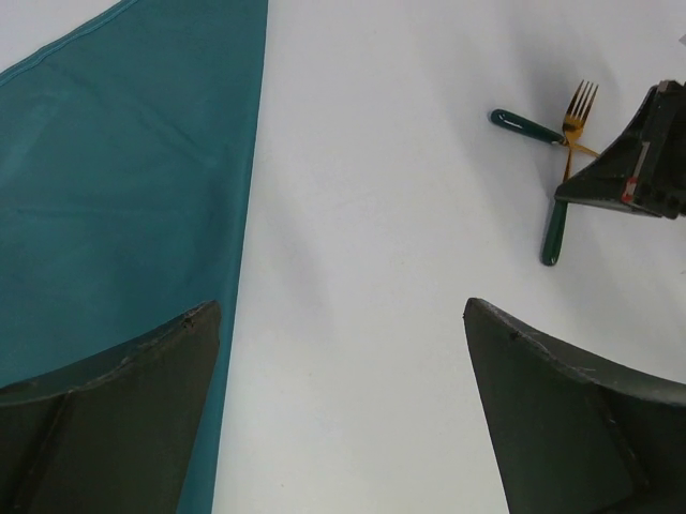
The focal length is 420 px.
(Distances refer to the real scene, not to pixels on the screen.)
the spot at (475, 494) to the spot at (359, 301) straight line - 21.1 cm
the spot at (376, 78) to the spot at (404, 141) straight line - 6.8 cm
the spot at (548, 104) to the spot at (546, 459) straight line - 45.0 cm
